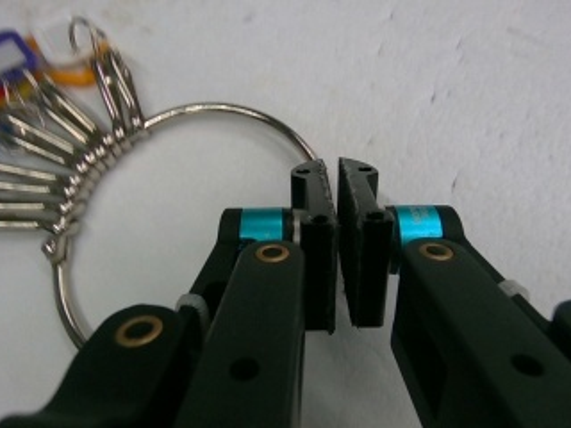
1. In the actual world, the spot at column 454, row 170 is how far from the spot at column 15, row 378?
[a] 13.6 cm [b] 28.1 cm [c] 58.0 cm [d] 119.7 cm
a
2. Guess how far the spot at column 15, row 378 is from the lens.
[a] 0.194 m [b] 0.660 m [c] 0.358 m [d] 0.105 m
d
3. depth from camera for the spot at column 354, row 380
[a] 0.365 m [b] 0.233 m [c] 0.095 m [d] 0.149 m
c
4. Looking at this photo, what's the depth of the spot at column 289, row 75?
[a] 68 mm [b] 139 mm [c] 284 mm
b
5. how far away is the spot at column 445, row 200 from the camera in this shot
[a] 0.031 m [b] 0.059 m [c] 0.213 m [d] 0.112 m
d
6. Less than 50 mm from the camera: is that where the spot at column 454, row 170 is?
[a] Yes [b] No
b
